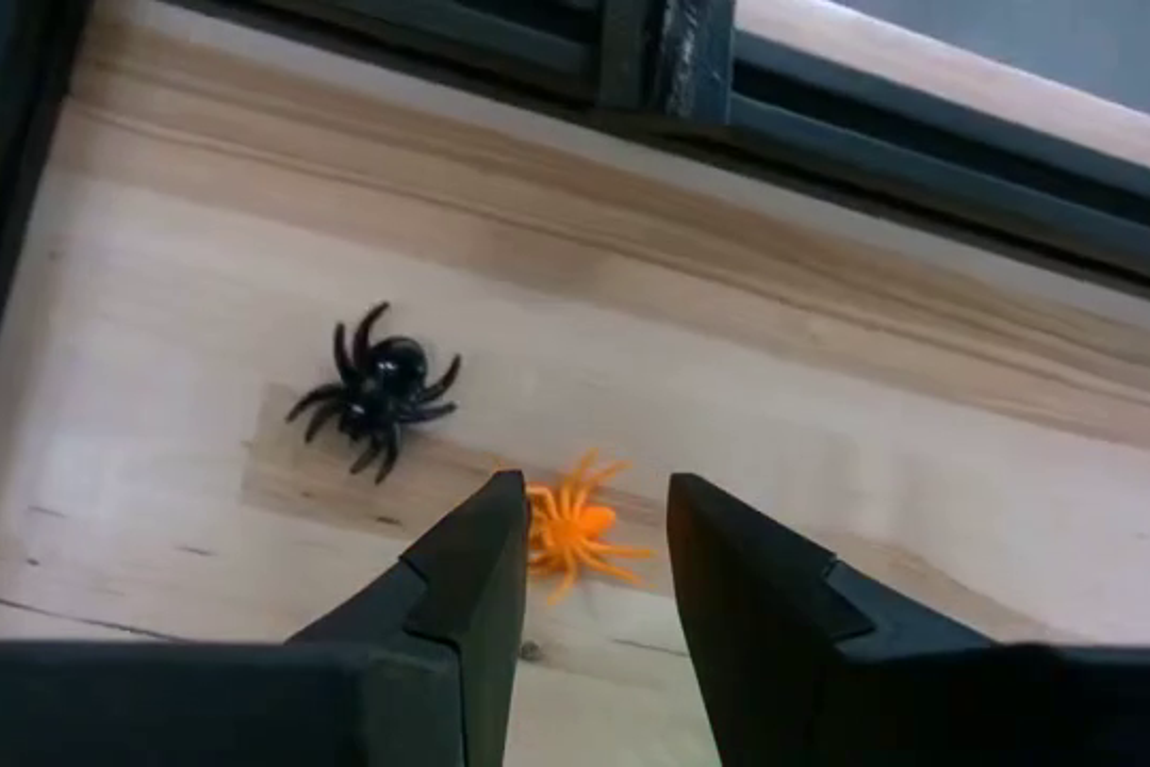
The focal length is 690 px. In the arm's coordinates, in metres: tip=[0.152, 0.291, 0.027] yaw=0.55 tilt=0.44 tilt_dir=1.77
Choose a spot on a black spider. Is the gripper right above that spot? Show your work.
Black spider: at (373, 395)
Where the gripper would land: (567, 491)
Gap right in the picture ≈ -0.040 m
Gap up in the picture ≈ 0.020 m
Picture right, in the arm's axes = (cos(yaw), sin(yaw)) = (cos(0.55), sin(0.55)) = (0.853, 0.523)
Picture up, in the arm's axes = (-sin(yaw), cos(yaw)) = (-0.523, 0.853)
Move = gap right · picture right + gap up · picture up = -0.040 · (0.853, 0.523) + 0.020 · (-0.523, 0.853) = (-0.045, -0.004) m
Target = tip + move = (0.152, 0.291) + (-0.045, -0.004) = (0.107, 0.287) m
Length of the move = √((-0.045)² + (-0.004)²) = 0.045 m
Lined up (within 0.02 m)? 0.045 ≥ 0.02, so no
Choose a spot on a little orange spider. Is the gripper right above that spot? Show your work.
Little orange spider: at (580, 525)
Where the gripper would land: (567, 491)
Gap right in the picture ≈ 0.002 m
Gap up in the picture ≈ -0.007 m
Picture right, in the arm's axes = (cos(yaw), sin(yaw)) = (cos(0.55), sin(0.55)) = (0.853, 0.523)
Picture up, in the arm's axes = (-sin(yaw), cos(yaw)) = (-0.523, 0.853)
Move = gap right · picture right + gap up · picture up = 0.002 · (0.853, 0.523) + (-0.007) · (-0.523, 0.853) = (0.005, -0.005) m
Target = tip + move = (0.152, 0.291) + (0.005, -0.005) = (0.157, 0.286) m
Length of the move = √(0.005² + (-0.005)²) = 0.007 m
Lined up (within 0.02 m)? 0.007 < 0.02, so yes
